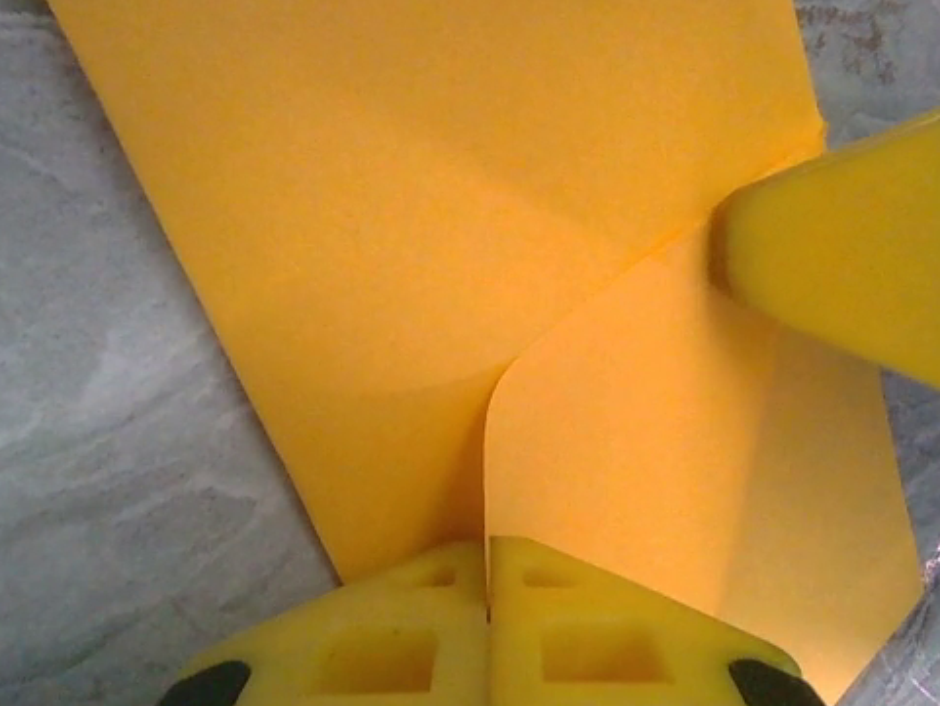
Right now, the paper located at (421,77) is 60 mm from the gripper tips.
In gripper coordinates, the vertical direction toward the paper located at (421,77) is up.
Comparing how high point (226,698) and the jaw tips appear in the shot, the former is lower.
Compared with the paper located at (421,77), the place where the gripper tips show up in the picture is lower.
